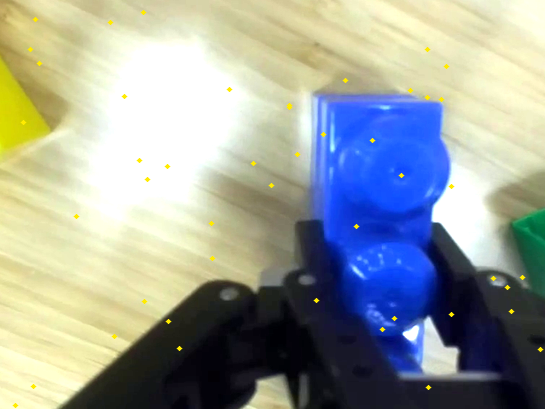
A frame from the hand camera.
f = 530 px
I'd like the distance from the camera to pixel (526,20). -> 17.5 cm, roughly.
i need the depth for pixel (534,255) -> That's 18.4 cm.
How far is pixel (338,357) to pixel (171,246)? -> That's roughly 11.4 cm.
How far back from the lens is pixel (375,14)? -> I'd say 17.4 cm.
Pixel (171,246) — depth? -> About 19.5 cm from the camera.
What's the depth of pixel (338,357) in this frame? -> The camera is 9.2 cm from pixel (338,357).
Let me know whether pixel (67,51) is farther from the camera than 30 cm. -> No
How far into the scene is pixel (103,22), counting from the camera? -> Close to 17.3 cm.
